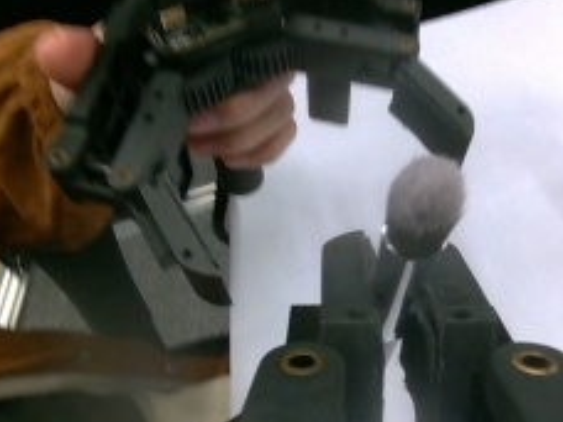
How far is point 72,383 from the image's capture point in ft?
1.444

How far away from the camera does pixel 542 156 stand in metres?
0.334

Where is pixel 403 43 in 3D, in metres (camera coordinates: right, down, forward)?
(0.046, -0.062, 0.199)

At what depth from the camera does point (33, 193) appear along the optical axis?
13.10 inches

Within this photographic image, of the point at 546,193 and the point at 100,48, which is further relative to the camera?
the point at 546,193

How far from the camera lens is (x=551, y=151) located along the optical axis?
33.3 centimetres

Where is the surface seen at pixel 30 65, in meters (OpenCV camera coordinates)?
(-0.135, -0.079, 0.312)

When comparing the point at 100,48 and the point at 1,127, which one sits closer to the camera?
the point at 100,48

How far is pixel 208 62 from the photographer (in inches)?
8.06

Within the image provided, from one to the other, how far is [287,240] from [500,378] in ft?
0.977

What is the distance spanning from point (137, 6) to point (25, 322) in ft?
4.728

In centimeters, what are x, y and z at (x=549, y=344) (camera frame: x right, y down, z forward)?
(13.3, 6.6, 25.0)

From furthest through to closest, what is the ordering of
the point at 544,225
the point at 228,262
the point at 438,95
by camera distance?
the point at 228,262, the point at 544,225, the point at 438,95

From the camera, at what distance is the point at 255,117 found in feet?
0.832

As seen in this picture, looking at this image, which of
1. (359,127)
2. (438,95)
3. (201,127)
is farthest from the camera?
(359,127)

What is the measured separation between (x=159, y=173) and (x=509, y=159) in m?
0.251

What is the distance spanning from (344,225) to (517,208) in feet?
0.356

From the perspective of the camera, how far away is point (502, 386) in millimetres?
60

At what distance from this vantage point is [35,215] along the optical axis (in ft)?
1.104

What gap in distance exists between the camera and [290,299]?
1.062 ft

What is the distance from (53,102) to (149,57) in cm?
12.0

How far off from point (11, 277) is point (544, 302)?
156.4 cm

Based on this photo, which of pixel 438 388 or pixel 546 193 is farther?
pixel 546 193
